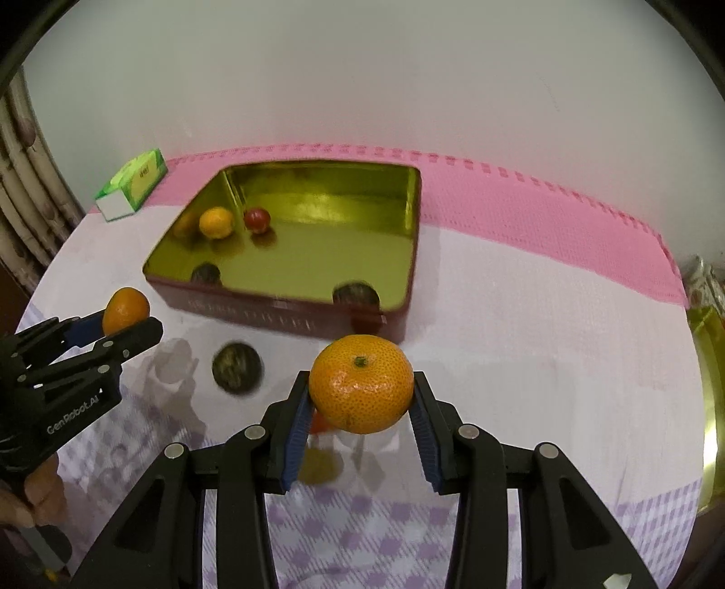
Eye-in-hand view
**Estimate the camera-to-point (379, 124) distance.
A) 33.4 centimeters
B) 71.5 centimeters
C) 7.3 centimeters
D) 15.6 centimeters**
A

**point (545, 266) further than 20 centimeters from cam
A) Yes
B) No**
A

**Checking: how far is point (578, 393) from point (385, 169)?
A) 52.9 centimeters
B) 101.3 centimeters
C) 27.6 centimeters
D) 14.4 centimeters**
C

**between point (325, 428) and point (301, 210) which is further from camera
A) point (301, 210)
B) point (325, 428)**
A

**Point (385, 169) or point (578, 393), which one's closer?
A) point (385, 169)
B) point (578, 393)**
B

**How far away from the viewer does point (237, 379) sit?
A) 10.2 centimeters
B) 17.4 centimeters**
B

